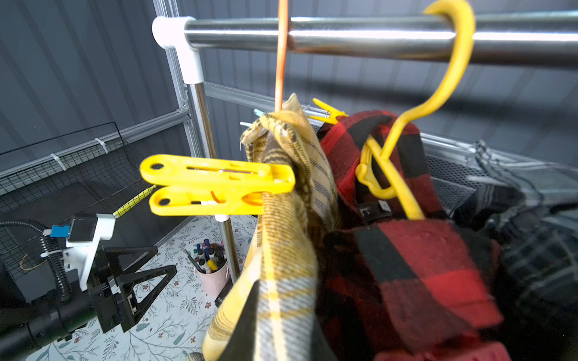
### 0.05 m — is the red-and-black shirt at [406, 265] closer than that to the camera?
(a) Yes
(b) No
(b) No

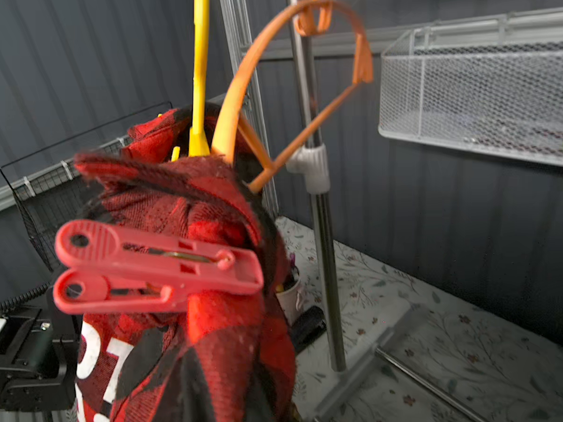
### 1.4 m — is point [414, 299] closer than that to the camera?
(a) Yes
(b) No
(a) Yes

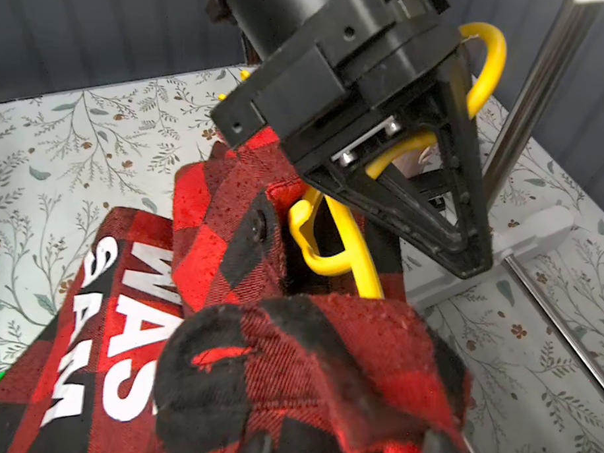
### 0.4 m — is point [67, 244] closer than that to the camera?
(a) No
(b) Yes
(a) No

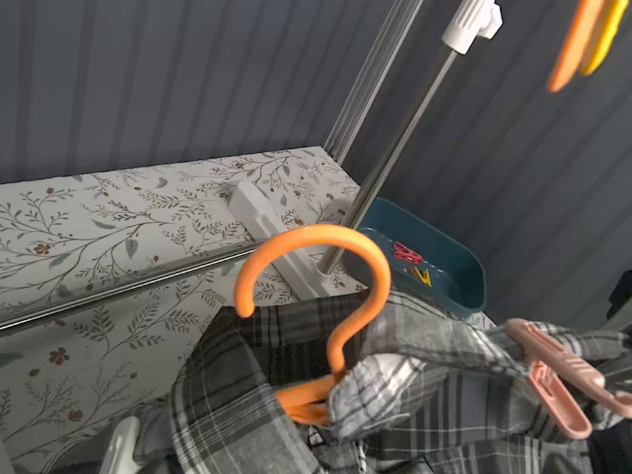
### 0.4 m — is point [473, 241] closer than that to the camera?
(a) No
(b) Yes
(a) No

